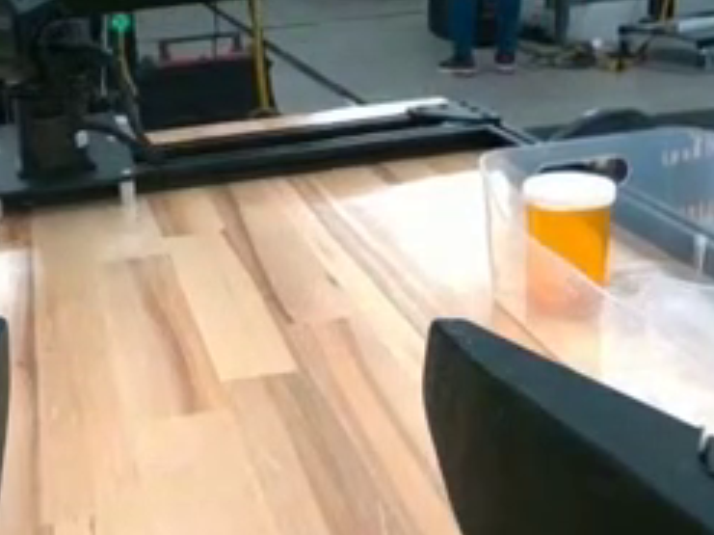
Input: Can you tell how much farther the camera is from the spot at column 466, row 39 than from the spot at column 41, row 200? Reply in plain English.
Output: Along the depth axis, the spot at column 466, row 39 lies beyond the spot at column 41, row 200 by 3639 millimeters.
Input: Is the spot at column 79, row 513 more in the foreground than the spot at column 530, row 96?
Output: yep
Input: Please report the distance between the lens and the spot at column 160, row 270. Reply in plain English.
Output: The distance between the camera and the spot at column 160, row 270 comes out to 610 millimeters.
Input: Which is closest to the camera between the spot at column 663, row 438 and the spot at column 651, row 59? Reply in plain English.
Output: Between the spot at column 663, row 438 and the spot at column 651, row 59, the one more in the foreground is the spot at column 663, row 438.
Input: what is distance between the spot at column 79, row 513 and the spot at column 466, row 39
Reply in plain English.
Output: The vector from the spot at column 79, row 513 to the spot at column 466, row 39 has a length of 4176 millimeters.
